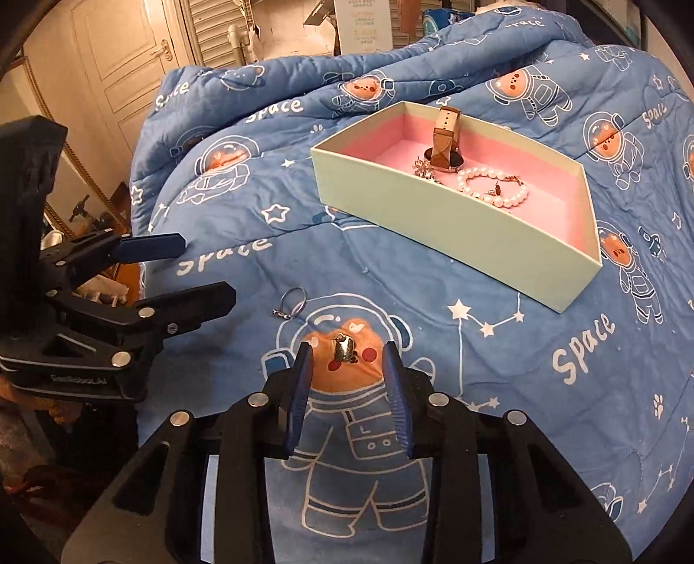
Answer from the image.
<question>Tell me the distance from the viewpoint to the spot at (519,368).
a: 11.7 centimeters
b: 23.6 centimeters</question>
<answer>a</answer>
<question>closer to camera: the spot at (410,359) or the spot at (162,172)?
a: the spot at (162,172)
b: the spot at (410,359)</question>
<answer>b</answer>
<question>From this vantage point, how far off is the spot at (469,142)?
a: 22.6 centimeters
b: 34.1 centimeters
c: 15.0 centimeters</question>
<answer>a</answer>
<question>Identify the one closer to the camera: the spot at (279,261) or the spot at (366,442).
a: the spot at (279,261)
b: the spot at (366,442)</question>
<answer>b</answer>
